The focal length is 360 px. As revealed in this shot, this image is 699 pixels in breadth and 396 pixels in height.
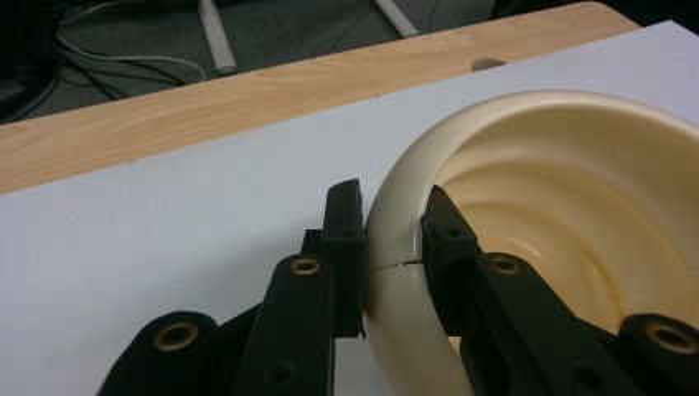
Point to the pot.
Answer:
(577, 190)

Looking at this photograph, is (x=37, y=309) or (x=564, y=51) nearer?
(x=37, y=309)

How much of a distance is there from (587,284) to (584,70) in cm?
29.4

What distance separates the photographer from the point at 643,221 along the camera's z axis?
0.461ft

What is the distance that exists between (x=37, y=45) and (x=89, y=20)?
0.35 m

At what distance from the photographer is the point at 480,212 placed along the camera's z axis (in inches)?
6.33

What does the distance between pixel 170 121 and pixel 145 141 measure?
0.089 ft

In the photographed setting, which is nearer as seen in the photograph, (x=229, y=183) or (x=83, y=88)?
(x=229, y=183)

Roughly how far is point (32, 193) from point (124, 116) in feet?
0.33

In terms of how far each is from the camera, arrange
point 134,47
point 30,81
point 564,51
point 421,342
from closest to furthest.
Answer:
1. point 421,342
2. point 564,51
3. point 30,81
4. point 134,47

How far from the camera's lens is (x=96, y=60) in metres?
1.27

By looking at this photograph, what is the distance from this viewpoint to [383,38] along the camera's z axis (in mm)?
1470

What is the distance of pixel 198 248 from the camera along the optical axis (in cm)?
22.0

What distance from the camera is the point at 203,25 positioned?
1.43 m

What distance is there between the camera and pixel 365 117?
0.29 meters

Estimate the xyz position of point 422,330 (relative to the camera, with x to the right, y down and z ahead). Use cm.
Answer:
(1.5, 2.7, 7.2)

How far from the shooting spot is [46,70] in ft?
3.93

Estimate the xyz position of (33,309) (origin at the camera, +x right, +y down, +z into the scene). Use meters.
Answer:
(-0.172, 0.060, 0.193)
